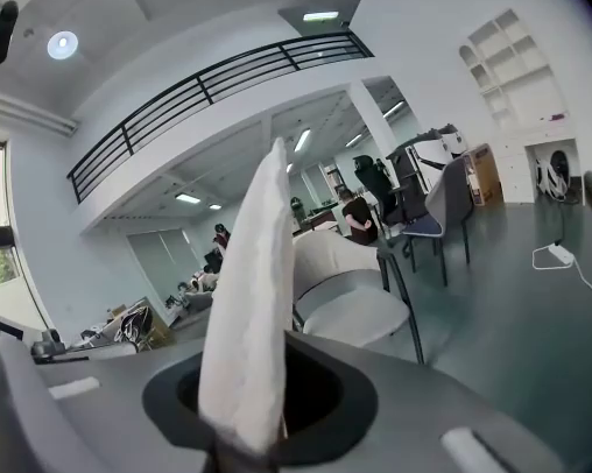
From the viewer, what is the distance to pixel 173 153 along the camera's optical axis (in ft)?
6.520

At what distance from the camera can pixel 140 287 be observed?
2901mm

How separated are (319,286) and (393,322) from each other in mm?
447

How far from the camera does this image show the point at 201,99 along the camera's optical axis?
6.920ft

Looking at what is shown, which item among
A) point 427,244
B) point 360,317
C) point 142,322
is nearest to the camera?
point 360,317

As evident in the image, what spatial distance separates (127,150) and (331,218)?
14.145 feet

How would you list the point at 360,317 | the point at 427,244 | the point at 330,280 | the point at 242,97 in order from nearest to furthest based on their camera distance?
1. the point at 360,317
2. the point at 330,280
3. the point at 427,244
4. the point at 242,97

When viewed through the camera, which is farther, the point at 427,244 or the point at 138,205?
the point at 138,205

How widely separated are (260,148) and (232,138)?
1.080 metres

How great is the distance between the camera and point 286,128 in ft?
11.702

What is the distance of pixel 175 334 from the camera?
2359mm

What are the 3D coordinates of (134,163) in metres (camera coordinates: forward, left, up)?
(1.871, 2.353, 1.143)

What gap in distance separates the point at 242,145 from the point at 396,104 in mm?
4018

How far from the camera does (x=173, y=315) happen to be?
3.358 meters

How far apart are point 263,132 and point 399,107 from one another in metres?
3.673

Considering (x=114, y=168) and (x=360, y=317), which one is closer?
(x=360, y=317)

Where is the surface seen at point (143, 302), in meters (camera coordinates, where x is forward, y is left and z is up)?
(2.550, 2.954, -1.302)

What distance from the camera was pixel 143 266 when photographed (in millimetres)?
3277

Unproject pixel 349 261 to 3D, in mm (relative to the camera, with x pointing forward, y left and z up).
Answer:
(907, -277, -128)

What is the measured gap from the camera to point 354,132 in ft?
16.140

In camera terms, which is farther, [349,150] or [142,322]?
[349,150]

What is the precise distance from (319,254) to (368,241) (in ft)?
5.948

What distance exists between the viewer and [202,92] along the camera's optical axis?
2.084m
